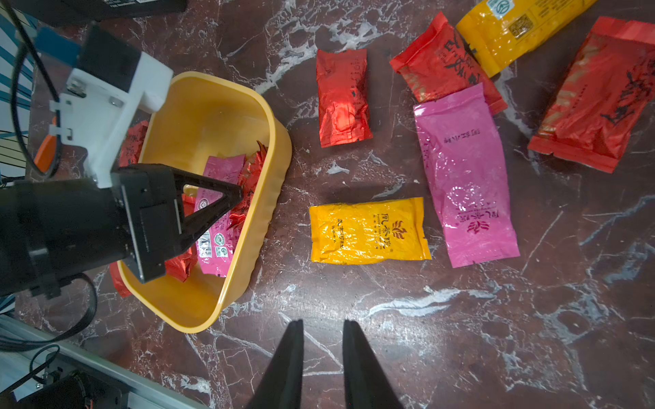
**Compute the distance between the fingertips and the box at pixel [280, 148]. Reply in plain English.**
The distance from the fingertips to the box is 17.3 centimeters.

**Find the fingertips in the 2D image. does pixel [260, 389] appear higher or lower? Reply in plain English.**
Pixel [260, 389] is lower in the 2D image.

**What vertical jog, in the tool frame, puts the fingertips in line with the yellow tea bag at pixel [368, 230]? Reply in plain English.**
The up/down move of the end effector in its own frame that lines it up with the yellow tea bag at pixel [368, 230] is 3.1 centimeters down.

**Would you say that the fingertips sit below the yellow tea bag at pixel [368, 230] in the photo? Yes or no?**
Yes.

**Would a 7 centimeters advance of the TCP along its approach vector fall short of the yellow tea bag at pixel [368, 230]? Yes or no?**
yes

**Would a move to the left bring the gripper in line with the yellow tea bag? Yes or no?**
no

